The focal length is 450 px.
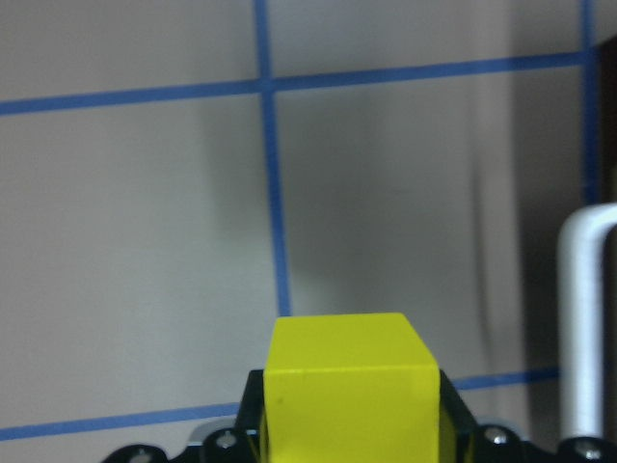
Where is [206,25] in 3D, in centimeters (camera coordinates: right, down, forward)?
(-7.6, -15.1, 32.4)

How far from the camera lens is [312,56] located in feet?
1.081

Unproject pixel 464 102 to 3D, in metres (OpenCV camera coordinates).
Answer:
(0.116, -0.099, 0.338)

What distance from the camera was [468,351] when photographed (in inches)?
13.90

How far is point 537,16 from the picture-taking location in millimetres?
335

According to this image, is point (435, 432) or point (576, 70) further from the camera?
point (576, 70)

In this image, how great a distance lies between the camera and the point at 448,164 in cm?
34.1

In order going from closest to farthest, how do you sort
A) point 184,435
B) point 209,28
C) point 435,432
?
point 435,432 < point 209,28 < point 184,435

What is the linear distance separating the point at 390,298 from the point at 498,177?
0.125 metres

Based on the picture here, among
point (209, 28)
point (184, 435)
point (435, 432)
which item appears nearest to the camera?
point (435, 432)

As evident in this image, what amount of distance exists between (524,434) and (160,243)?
0.326m

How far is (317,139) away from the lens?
0.334 m

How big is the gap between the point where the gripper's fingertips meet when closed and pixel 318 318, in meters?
0.029

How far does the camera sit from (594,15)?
0.337 metres

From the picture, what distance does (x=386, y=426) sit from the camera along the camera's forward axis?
5.14 inches

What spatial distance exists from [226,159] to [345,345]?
0.221 m

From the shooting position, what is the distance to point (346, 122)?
0.335 m

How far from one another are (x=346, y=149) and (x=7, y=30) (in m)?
0.258

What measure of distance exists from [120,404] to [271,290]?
0.146m

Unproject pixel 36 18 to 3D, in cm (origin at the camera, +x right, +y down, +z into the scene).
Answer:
(-19.6, -15.3, 31.7)

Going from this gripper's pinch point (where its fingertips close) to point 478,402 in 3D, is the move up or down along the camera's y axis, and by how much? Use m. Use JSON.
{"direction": "down", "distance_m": 0.078}

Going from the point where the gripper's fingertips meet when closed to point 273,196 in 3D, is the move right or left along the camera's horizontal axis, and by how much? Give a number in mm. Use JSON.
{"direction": "left", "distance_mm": 41}

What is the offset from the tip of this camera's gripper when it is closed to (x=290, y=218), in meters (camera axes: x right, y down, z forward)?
(-0.028, -0.069, 0.178)

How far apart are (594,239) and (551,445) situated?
0.252m

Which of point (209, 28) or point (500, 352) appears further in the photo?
point (500, 352)

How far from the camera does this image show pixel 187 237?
13.18 inches

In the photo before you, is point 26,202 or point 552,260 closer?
point 26,202
